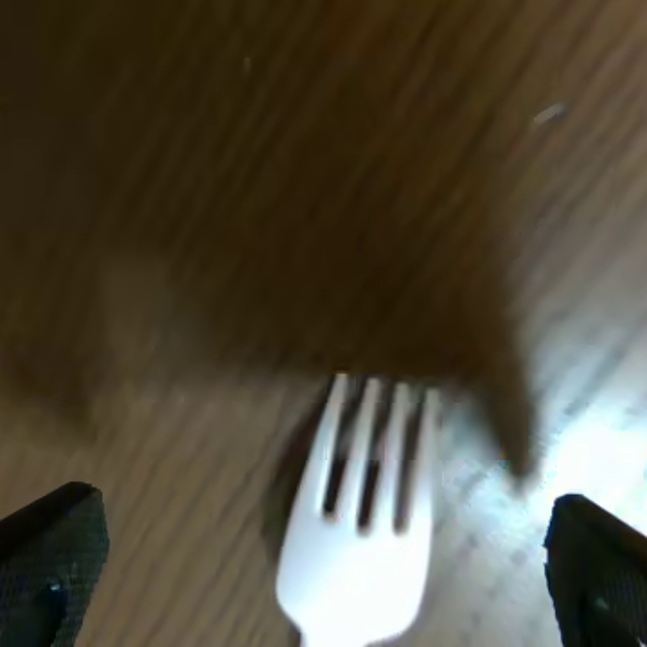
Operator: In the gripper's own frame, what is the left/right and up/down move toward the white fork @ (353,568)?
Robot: 6 millimetres right / 14 millimetres down.
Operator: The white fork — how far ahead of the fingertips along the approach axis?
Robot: Approximately 6 millimetres.
